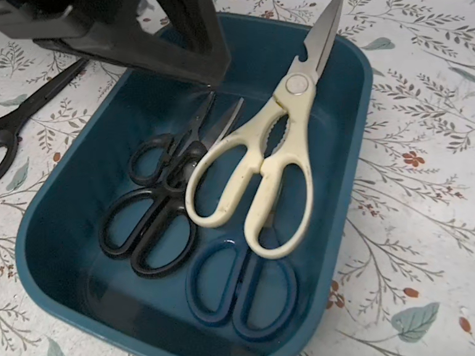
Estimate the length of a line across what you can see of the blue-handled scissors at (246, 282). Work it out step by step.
True size ≈ 4.9 cm
Endpoints: (217, 326), (263, 258)
Size in pixels = √((263 - 217)² + (326 - 258)²) = 82 px
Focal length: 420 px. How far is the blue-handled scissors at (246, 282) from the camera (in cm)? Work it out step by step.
Distance = focal length × true size / size in pixels = 420 × 4.9 / 82 = 25.1 cm
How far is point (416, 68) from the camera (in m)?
0.380
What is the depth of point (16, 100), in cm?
39.9
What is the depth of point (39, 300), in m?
0.199
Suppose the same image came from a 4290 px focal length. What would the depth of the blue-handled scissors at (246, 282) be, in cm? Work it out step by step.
Distance = focal length × true size / size in pixels = 4290 × 4.9 / 82 = 256.4 cm
